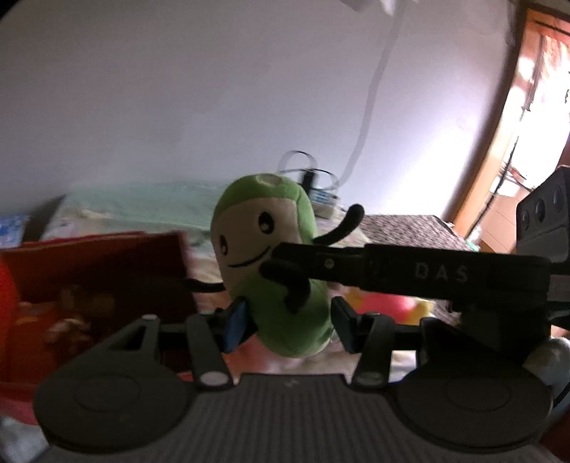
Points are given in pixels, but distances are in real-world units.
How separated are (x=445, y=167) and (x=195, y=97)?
1094 millimetres

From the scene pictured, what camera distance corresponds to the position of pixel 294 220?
144 millimetres

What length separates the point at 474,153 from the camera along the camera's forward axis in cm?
110.6

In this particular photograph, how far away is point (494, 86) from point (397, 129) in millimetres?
737

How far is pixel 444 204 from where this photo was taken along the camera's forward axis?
4.145ft

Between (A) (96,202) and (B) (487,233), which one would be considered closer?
(A) (96,202)

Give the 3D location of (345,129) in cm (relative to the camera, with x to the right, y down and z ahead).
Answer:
(16.1, -32.9, 76.1)

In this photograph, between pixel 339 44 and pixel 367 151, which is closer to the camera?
pixel 339 44

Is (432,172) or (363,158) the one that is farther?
(432,172)

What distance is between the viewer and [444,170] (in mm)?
1083

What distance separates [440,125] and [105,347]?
1.18m

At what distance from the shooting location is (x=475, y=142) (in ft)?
3.46

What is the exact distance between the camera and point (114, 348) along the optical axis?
67 mm

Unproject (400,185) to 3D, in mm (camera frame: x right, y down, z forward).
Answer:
(447, -212, 1024)

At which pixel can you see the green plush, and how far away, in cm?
[274,271], 12.4 cm

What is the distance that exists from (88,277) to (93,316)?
0.06 m

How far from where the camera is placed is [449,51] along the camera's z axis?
680mm

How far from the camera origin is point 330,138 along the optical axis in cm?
76.1
